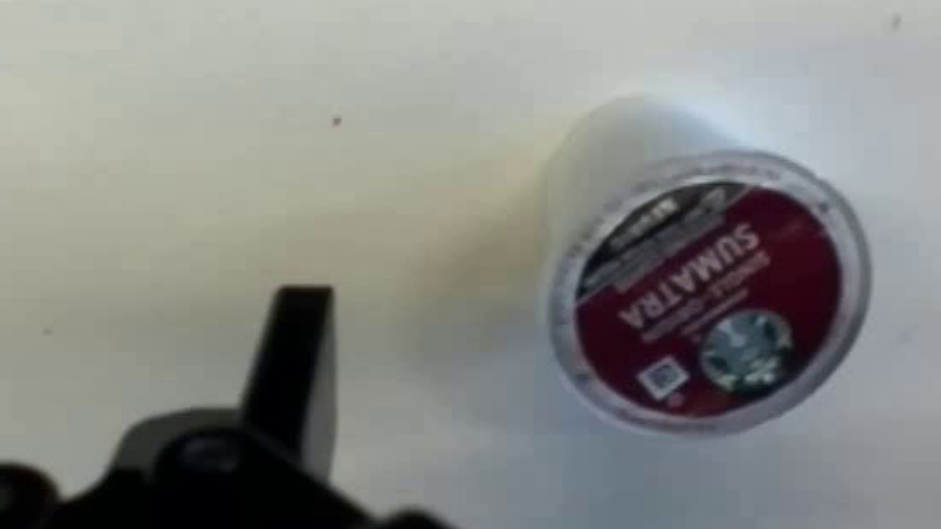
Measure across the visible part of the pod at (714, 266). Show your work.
True size ≈ 4.8 cm
Opposite edges: (549, 263), (870, 269)
Size in pixels = √((870 − 549)² + (269 − 263)²) = 321 px
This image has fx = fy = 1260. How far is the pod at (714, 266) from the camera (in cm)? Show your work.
Distance = focal length × true size / size in pixels = 1260 × 4.8 / 321 = 18.8 cm
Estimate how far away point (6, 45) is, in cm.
21.5
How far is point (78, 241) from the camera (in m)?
0.229
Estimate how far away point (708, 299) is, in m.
0.191
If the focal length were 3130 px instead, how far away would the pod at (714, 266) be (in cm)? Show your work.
Distance = focal length × true size / size in pixels = 3130 × 4.8 / 321 = 46.8 cm
